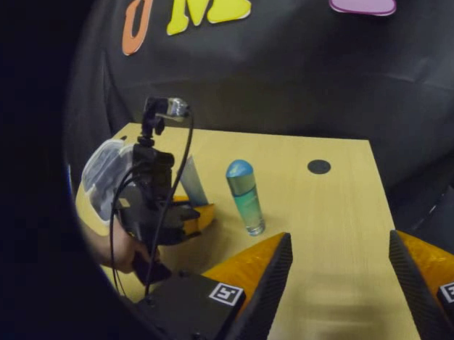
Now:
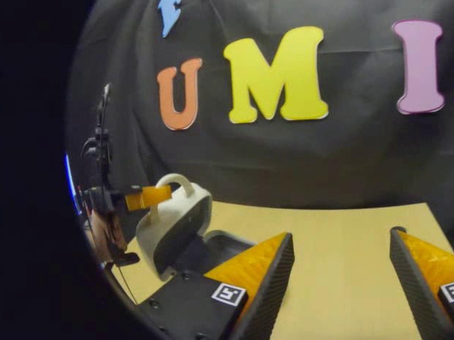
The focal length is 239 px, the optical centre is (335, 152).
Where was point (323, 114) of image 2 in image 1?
[246, 13]
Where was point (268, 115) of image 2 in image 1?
[197, 21]
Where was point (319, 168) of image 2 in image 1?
[234, 77]
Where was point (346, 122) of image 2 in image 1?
[267, 20]
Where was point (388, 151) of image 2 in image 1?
[311, 58]
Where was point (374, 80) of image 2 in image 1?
out of view
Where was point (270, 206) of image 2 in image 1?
[189, 124]
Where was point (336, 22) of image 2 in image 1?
out of view
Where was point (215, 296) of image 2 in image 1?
on the gripper
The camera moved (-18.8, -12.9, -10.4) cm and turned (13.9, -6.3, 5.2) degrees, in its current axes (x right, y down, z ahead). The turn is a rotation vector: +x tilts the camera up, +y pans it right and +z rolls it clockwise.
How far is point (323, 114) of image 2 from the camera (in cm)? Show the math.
In image 1: (246, 13)
Lens distortion: too large to triangulate
Depth by eye ~ 75.5 cm
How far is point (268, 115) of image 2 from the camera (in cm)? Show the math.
In image 1: (197, 21)
Lens distortion: too large to triangulate
Depth by eye ~ 77.0 cm
